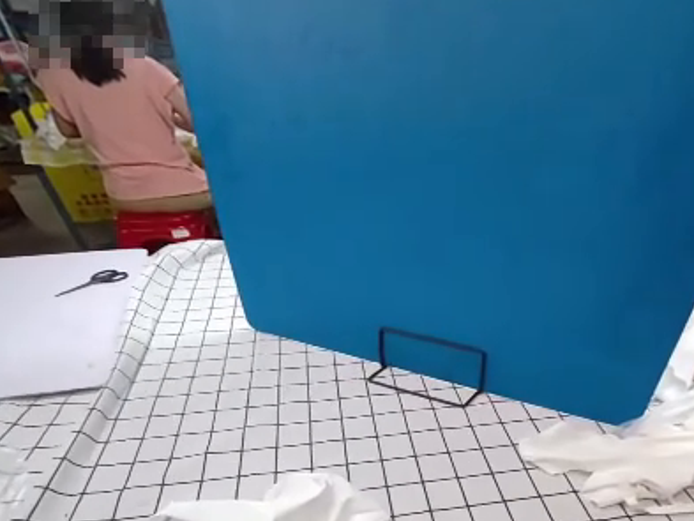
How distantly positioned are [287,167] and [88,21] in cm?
175.7

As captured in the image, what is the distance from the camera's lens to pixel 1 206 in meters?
3.49

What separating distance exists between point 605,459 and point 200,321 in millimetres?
659

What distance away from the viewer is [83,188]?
142.47 inches

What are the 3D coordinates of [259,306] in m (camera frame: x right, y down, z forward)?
(-0.124, 0.092, 0.846)

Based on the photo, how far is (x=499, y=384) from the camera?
652 mm

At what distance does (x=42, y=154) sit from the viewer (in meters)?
2.63

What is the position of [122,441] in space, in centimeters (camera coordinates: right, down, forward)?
(-25.3, 26.8, 62.5)

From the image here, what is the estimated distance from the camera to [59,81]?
2.25m

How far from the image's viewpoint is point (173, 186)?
6.765 ft

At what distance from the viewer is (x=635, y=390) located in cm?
54.0

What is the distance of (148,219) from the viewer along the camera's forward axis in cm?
233.7

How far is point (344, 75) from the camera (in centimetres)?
60.8

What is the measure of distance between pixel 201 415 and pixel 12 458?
198 millimetres

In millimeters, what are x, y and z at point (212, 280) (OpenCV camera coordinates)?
(-234, 58, 1087)
